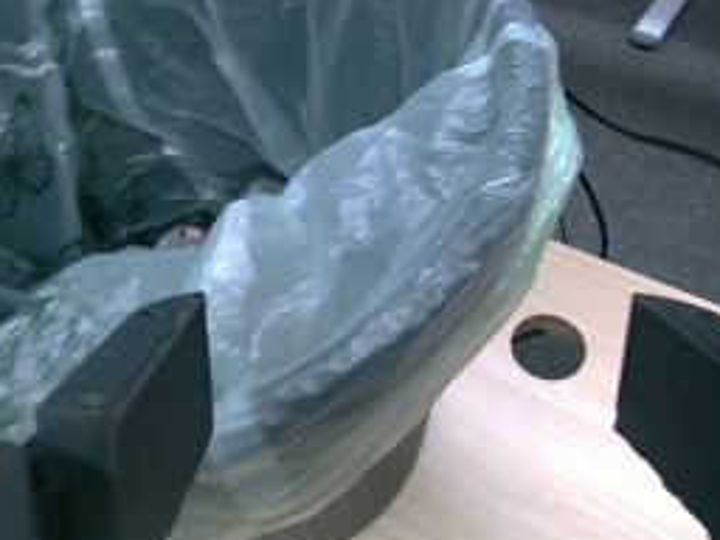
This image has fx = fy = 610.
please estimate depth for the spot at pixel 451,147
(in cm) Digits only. 16.6
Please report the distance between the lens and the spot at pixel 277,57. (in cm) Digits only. 27.5
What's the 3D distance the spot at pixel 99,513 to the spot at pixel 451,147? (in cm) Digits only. 12.8
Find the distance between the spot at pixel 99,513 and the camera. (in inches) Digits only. 2.6
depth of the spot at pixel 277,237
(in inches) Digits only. 6.9
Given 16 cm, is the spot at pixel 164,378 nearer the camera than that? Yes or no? Yes.
